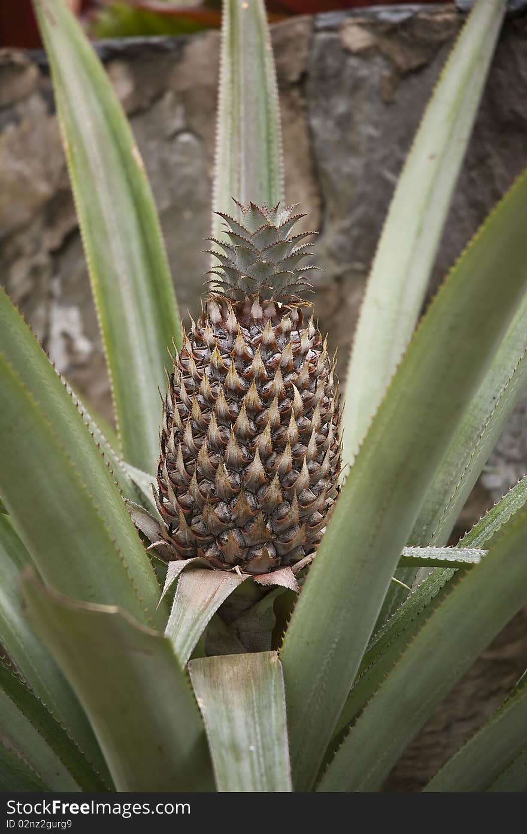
**Determine the physical width of the green leaf at (126,691). Roughly is fine. Answer in a sentence.**
It's about 2 inches across.

**In this image, is the pineapple narrower than 2 inches? Write 1 for yes and 0 for no.**
0

**Give the depth of the green leaf at (126,691) relative to the camera. Roughly is fine. Tell me briefly.**
About 22 inches from the camera.

**Is the pineapple crown more than 4.8 inches in width? Write 1 for yes and 0 for no.**
0

**i need the depth for the pineapple crown
Roughly is fine. Tell me briefly.**
Estimated at 27 inches.

**So how long's the pineapple? Roughly is fine. Tell me briefly.**
Maybe 9 inches.

